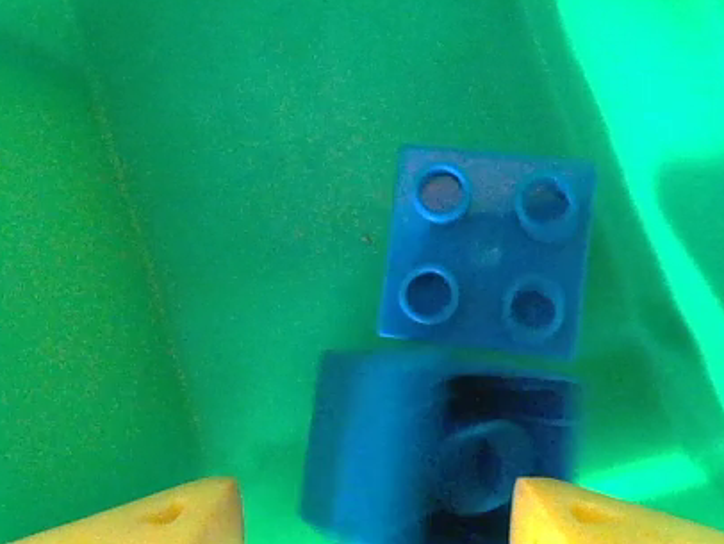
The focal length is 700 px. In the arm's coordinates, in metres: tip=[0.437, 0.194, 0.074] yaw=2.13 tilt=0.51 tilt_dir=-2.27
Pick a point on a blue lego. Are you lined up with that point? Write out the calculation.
Blue lego: pixel (489, 239)
Going straight down, the gripper lands at: (395, 475)
Offset right in the picture ≈ 0.015 m
Offset up in the picture ≈ 0.037 m
Picture right, in the arm's axes = (cos(yaw), sin(yaw)) = (cos(2.13), sin(2.13)) = (-0.531, 0.848)
Picture up, in the arm's axes = (-sin(yaw), cos(yaw)) = (-0.848, -0.531)
Move = offset right * picture right + offset up * picture up = 0.015 * (-0.531, 0.848) + 0.037 * (-0.848, -0.531) = (-0.039, -0.007) m
New position = tip + move = (0.437, 0.194) + (-0.039, -0.007) = (0.398, 0.187) m
Distance to move = sqrt((-0.039)^2 + (-0.007)^2) = 0.040 m
Lined up (within 0.02 m)? 0.040 >= 0.02, so no
